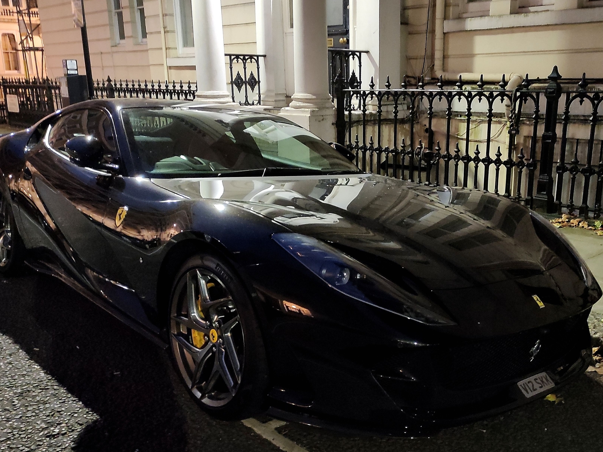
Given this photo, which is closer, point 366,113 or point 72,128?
point 72,128

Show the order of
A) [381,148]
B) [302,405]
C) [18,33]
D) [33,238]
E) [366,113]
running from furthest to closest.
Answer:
[18,33], [366,113], [381,148], [33,238], [302,405]

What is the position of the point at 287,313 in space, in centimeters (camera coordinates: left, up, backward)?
(5, -34, -236)

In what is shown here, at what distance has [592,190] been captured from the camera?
343 inches

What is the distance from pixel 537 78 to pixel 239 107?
17.6ft

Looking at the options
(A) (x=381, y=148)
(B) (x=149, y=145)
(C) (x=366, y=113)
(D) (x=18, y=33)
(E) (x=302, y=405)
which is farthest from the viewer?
(D) (x=18, y=33)

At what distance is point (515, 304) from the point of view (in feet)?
7.97

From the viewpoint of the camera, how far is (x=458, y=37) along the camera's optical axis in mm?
10468

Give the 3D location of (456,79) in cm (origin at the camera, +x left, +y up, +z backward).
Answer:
(-271, 255, -1058)

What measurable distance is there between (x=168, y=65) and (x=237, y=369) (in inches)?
590

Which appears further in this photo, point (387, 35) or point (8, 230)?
point (387, 35)

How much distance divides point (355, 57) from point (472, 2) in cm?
220

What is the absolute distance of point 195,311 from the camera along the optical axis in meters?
2.86

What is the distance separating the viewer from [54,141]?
14.6 feet

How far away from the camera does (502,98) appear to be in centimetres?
681

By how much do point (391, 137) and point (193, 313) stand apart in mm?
8550

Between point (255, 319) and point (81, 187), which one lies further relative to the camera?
point (81, 187)

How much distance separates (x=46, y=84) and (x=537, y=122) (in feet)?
49.7

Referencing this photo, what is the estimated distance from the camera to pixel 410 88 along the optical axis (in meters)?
11.0

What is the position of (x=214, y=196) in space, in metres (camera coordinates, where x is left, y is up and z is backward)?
(0.43, 0.14, -3.04)

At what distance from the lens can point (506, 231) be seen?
3.00m

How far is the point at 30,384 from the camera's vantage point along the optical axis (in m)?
3.24

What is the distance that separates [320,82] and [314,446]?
7.40 metres
